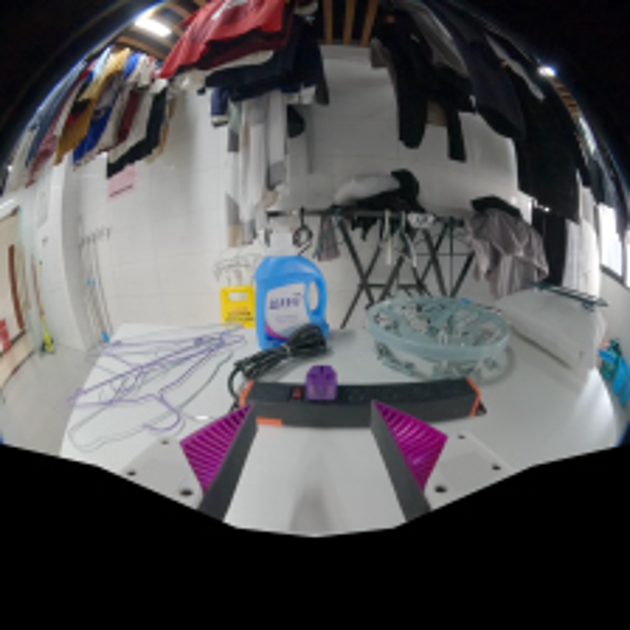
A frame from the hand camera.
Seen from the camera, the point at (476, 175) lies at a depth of 1.305 m.
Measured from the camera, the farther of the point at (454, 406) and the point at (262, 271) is the point at (262, 271).
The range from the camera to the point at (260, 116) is 0.716 m.
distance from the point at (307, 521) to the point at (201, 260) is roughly 1.756 m
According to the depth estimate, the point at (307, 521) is 0.165 m from the camera.
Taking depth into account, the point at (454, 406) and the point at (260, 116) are 1.085 m apart.
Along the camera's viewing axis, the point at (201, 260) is 1.608 m out.
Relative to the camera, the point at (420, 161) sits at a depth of 1.314 m.
